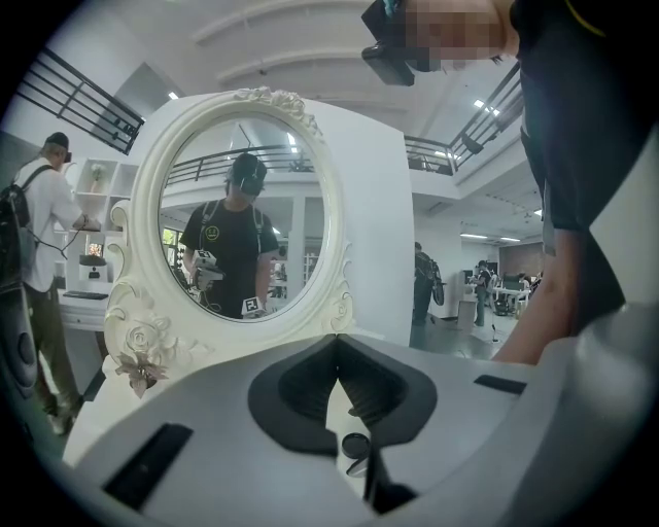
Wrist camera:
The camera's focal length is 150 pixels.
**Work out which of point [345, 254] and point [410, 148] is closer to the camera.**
point [345, 254]

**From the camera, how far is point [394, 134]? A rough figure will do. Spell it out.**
ninety-five centimetres

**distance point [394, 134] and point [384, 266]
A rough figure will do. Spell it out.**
one hundred two centimetres

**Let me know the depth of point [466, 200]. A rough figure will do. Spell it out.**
two hundred sixty-one centimetres

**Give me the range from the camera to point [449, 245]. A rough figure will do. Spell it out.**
three hundred ninety-two centimetres

